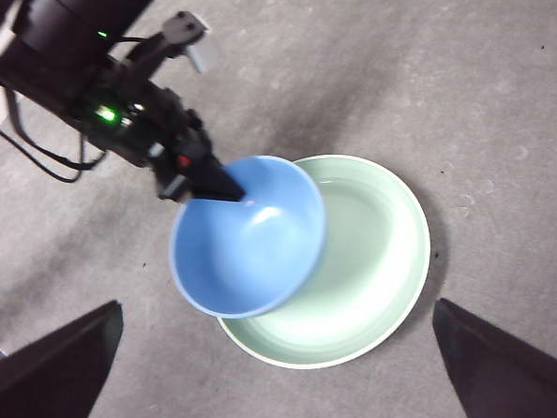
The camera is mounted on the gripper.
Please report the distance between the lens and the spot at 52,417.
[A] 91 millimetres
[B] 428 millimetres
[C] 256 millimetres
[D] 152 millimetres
A
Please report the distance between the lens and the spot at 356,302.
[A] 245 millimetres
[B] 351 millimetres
B
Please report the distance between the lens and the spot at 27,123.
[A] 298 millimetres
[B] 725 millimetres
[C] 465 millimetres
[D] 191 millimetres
B
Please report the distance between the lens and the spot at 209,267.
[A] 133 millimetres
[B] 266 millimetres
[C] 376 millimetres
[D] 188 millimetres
C
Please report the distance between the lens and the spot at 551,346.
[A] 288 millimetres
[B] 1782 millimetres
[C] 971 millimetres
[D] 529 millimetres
A
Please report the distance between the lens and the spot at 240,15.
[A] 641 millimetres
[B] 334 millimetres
A
